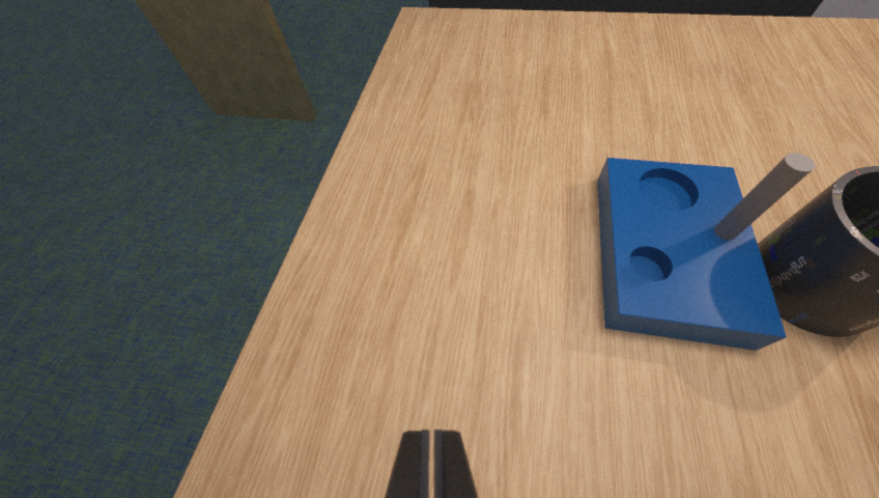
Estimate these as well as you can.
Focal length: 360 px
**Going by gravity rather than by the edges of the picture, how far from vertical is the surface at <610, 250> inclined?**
2 degrees

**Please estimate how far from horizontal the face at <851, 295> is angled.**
90 degrees

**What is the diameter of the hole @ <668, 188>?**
3.8cm

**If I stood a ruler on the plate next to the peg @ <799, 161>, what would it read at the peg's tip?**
6.1cm

